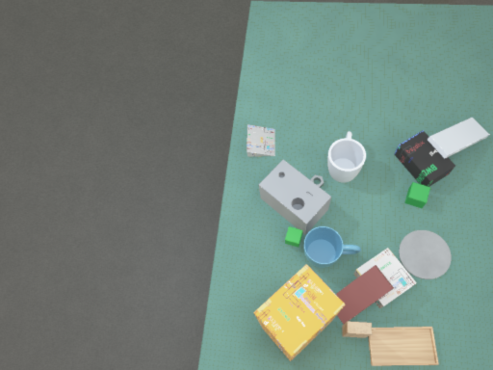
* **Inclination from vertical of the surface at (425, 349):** 90 degrees
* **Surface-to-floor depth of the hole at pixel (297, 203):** 0.036 m
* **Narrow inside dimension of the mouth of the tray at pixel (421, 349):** 0.059 m
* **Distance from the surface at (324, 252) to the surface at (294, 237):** 0.072 m
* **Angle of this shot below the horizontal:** 66 degrees
